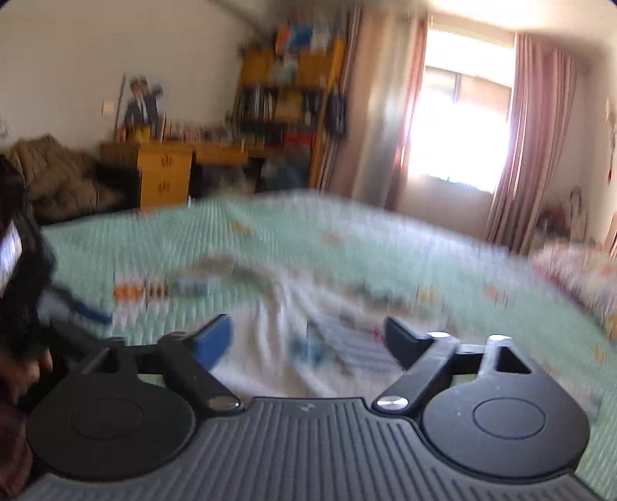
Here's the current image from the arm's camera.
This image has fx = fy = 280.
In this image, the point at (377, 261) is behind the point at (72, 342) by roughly 68 cm.
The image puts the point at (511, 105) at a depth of 182 cm.
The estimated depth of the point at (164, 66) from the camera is 164 cm.
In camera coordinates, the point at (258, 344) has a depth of 38 cm.
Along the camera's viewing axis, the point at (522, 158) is 187 cm out.
